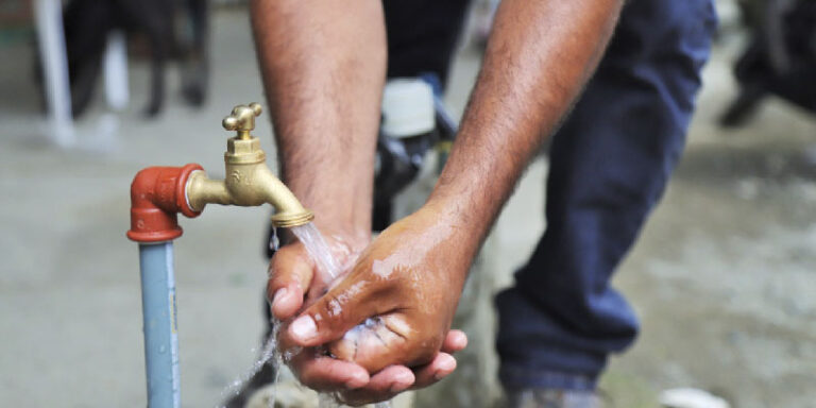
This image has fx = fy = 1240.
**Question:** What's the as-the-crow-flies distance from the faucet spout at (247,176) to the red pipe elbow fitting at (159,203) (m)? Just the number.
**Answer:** 0.066

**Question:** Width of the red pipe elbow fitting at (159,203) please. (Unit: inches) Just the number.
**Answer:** 1.8

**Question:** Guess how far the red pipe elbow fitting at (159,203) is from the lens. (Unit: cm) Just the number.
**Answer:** 80.6

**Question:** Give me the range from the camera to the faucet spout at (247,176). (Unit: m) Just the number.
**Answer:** 0.783

